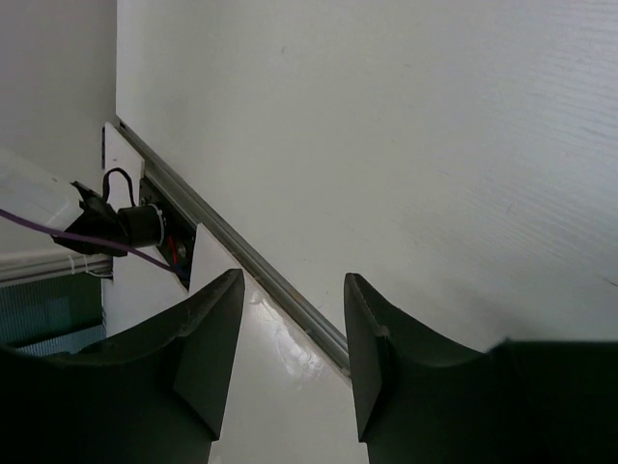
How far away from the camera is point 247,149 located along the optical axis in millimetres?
405

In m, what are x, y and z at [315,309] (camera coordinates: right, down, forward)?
(0.006, 0.069, 0.364)

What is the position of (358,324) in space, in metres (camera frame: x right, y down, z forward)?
(0.015, 0.026, 0.112)

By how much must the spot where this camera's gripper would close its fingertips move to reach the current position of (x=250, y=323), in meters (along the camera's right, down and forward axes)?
(-0.063, 0.084, 0.295)

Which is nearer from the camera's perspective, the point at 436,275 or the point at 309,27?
the point at 436,275

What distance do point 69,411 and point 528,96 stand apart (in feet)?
0.774

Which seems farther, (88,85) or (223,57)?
(88,85)

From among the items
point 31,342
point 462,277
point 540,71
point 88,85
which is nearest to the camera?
point 540,71

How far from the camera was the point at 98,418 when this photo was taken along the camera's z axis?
0.181ft

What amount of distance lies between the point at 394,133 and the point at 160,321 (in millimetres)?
220

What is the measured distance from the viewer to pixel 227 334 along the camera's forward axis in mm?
125

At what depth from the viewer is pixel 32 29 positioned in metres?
0.618

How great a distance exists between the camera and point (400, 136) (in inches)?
10.42

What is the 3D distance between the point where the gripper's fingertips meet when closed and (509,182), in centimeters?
14.6

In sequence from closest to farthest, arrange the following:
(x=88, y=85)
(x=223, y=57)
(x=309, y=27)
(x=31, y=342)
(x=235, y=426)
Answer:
(x=309, y=27) → (x=223, y=57) → (x=235, y=426) → (x=88, y=85) → (x=31, y=342)

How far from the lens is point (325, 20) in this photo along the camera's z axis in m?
0.299

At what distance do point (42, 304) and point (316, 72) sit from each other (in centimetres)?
418.2

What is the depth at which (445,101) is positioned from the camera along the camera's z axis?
0.236 meters

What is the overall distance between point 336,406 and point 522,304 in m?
0.201

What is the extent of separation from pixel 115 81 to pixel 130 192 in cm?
23.5

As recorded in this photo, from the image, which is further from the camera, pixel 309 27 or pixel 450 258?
pixel 309 27

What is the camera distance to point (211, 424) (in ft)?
0.350

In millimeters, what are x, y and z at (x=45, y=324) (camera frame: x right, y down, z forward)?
(-2603, 854, 3693)

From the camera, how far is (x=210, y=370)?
103 mm

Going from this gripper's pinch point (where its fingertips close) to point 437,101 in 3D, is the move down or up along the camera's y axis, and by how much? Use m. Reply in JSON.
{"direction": "up", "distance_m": 0.104}

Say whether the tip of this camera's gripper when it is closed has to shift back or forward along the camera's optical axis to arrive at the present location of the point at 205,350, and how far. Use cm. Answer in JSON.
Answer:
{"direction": "back", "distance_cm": 5.1}
